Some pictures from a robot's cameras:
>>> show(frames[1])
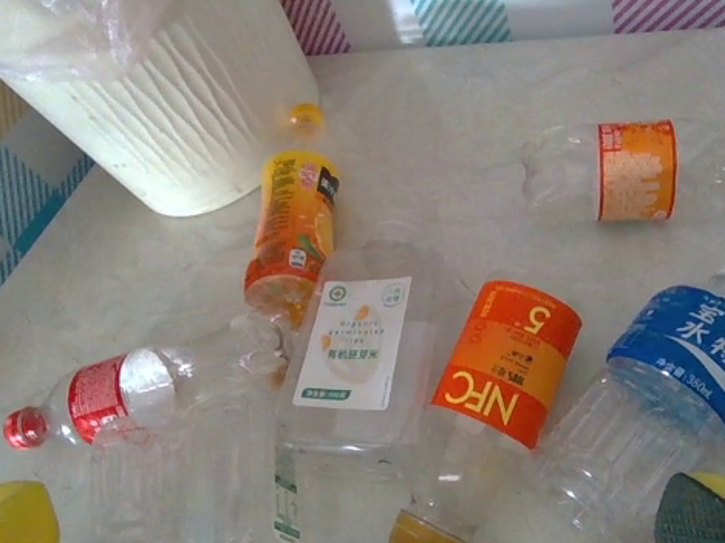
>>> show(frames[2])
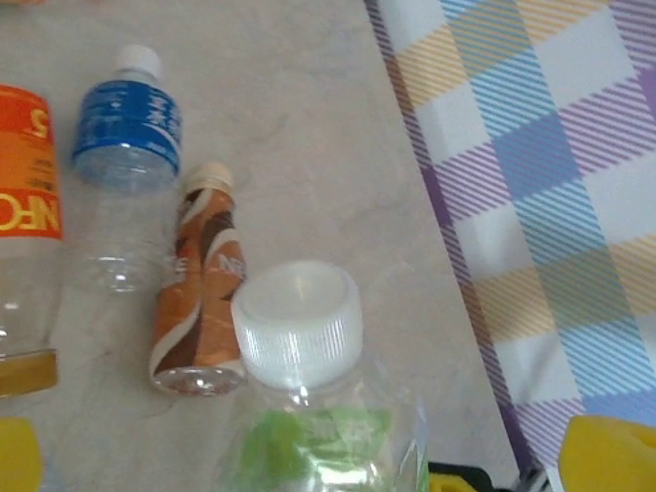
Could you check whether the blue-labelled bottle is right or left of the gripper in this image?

left

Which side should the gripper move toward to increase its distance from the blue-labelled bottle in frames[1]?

left

